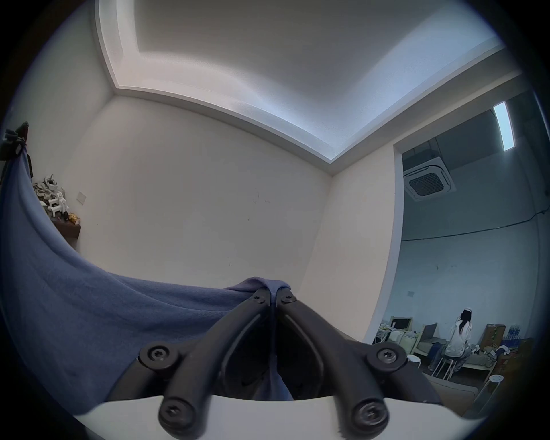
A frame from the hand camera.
Could you estimate how far point (231, 171) is from the camera, in centimetres?
Answer:
141 cm
Tell me the distance between the camera and point (189, 200). (in centimetres)
Answer:
126 cm
Is point (319, 324) out past 3 cm from the camera? (yes/no)
Answer:
yes
What distance is point (140, 274) from the camera at, in centimetres?
Answer:
103 cm
distance from camera to point (409, 236), in centimetres?
Answer:
428 cm
camera to point (291, 151) distance pls
(in centimetres)
Answer:
161 cm
